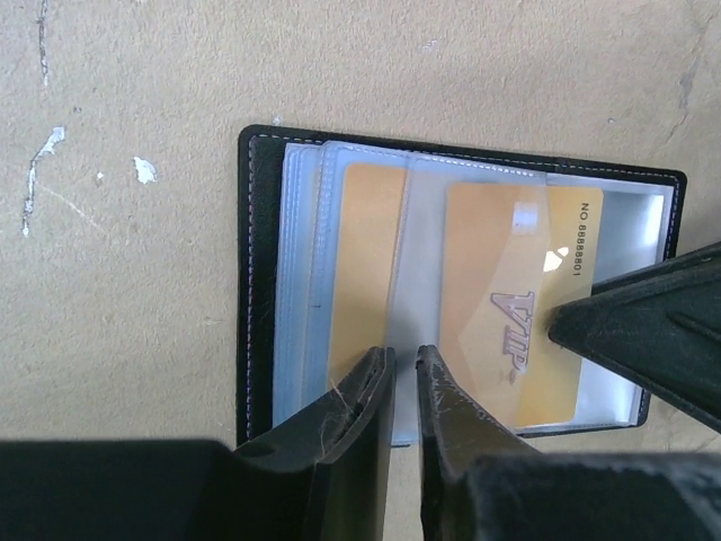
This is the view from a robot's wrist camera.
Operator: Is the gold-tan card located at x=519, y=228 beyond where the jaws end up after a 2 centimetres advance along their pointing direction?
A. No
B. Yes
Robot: B. Yes
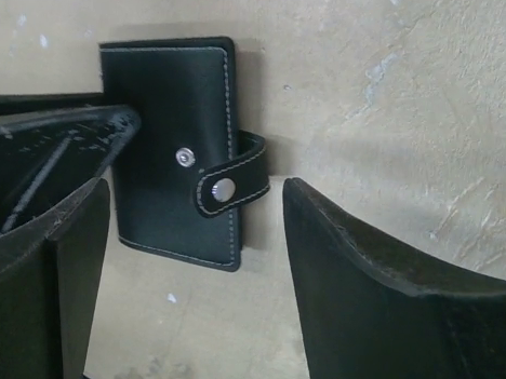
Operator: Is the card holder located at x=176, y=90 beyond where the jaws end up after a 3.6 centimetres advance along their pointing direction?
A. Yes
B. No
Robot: A. Yes
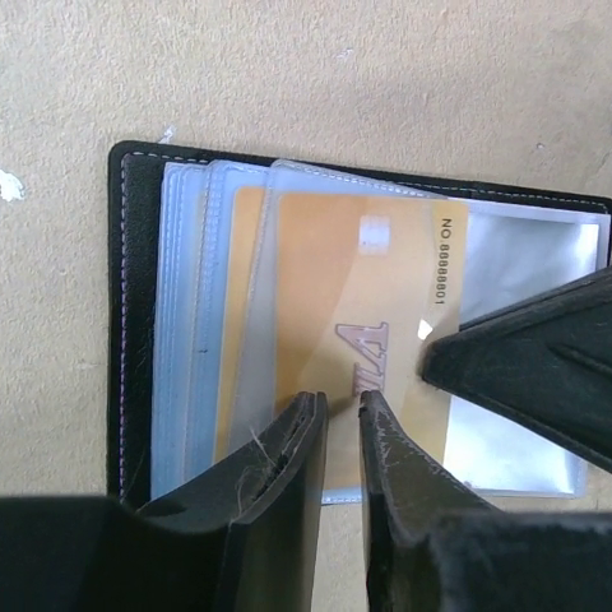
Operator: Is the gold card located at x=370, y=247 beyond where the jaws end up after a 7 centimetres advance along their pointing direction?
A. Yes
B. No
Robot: B. No
